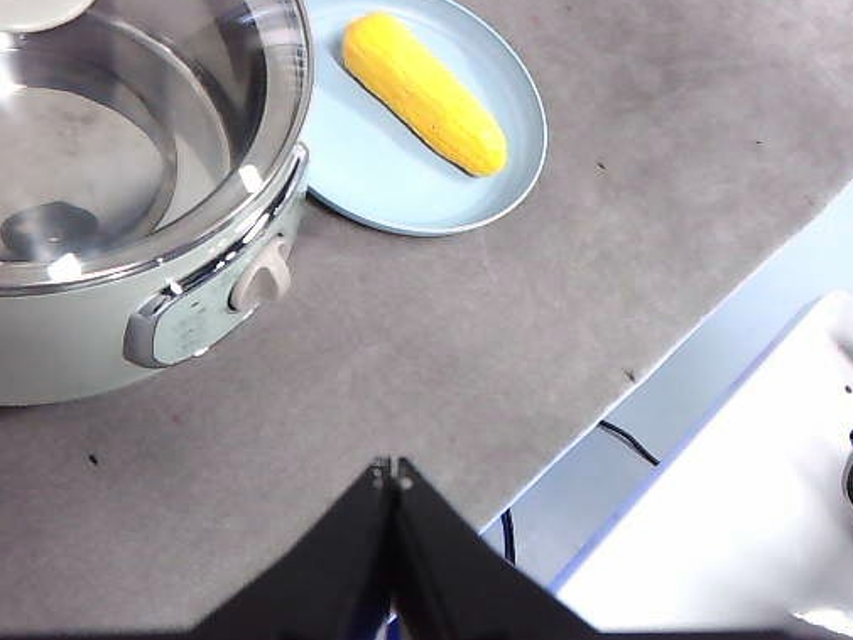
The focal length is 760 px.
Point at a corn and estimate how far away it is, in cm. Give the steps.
Pixel: (384, 56)
Endpoints: (352, 22), (499, 169)
Apparent size = sqrt((499 - 352)^2 + (169 - 22)^2) = 208 px
True size: about 13.3 cm
Distance = focal length * true size / apparent size = 760 * 13.3 / 208 = 48.6 cm
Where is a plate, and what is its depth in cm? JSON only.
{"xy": [372, 171], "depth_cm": 48.1}
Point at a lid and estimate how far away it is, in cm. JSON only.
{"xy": [76, 151], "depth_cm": 40.8}
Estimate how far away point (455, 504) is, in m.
0.417
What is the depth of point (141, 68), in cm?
41.1
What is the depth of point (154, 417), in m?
0.392
